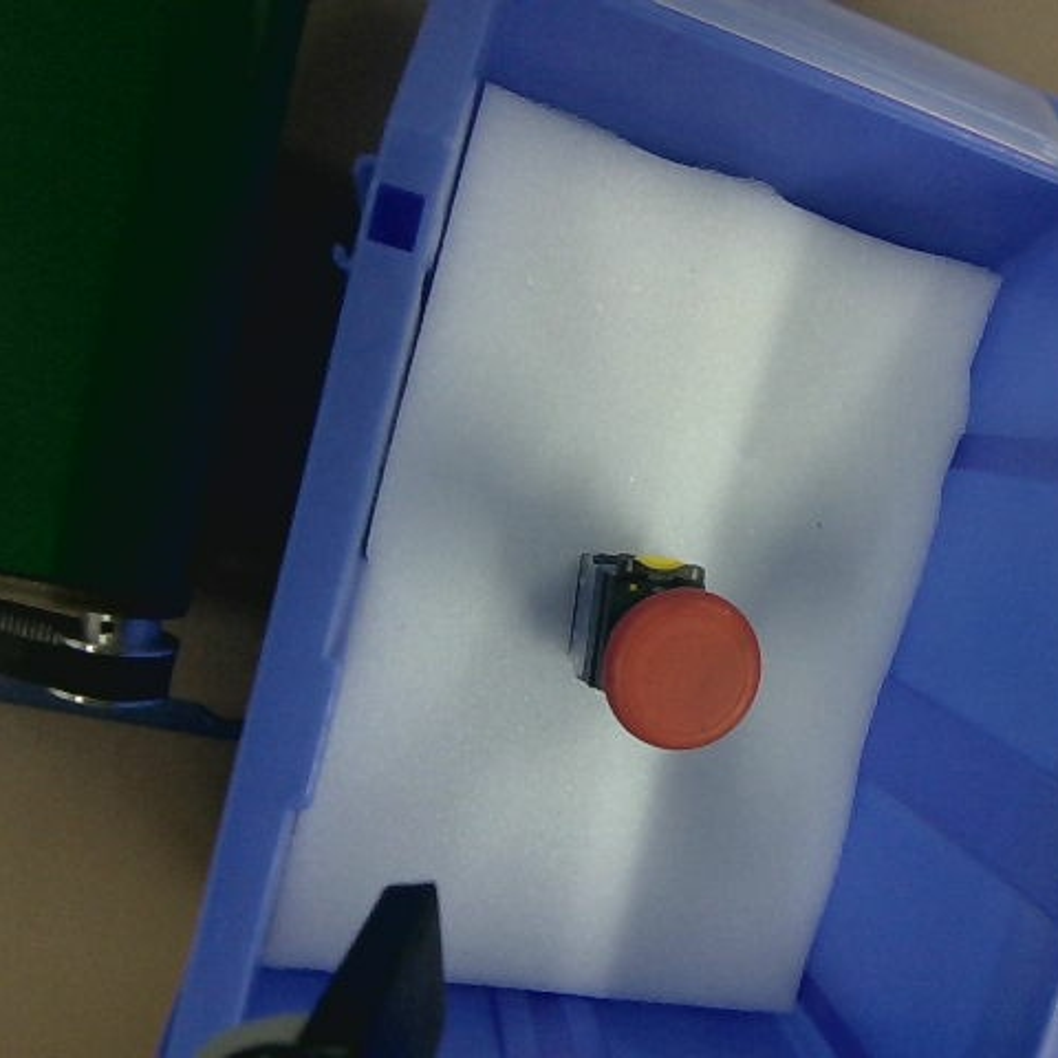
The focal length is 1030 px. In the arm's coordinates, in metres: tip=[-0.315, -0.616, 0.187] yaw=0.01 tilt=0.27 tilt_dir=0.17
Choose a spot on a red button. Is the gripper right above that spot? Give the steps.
Red button: pixel (682, 666)
Spot straight below the gripper: (576, 686)
Error right in the image: about 0.012 m
Error up in the image: about 0.021 m
Image right, in the arm's axes = (cos(yaw), sin(yaw)) = (cos(0.01), sin(0.01)) = (1.000, 0.010)
Image up, in the arm's axes = (-sin(yaw), cos(yaw)) = (-0.010, 1.000)
Move = error right * image right + error up * image up = 0.012 * (1.000, 0.010) + 0.021 * (-0.010, 1.000) = (0.012, 0.021) m
Goal = tip + move = (-0.315, -0.616) + (0.012, 0.021) = (-0.303, -0.595) m
Distance to move = sqrt(0.012^2 + 0.021^2) = 0.024 m
Lined up (within 0.02 m)? 0.024 >= 0.02, so no
